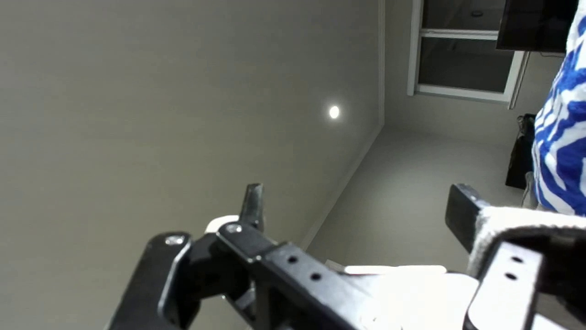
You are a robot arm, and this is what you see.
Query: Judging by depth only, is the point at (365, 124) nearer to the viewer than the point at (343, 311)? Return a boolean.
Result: False
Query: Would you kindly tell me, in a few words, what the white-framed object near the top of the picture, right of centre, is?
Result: A window with dark panes
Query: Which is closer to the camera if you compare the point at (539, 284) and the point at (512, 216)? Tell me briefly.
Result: the point at (539, 284)
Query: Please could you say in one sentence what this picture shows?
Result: It shows a sideways-tilted view of a room from a gripper-mounted camera, with black gripper parts along the bottom, a bright round light, a dark window and a blue-and-white patterned fabric at the right edge.
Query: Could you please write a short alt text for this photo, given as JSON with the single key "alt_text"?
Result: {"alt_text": "Tilted view past black gripper fingers toward a plain wall and ceiling, a window and blue-and-white patterned fabric"}
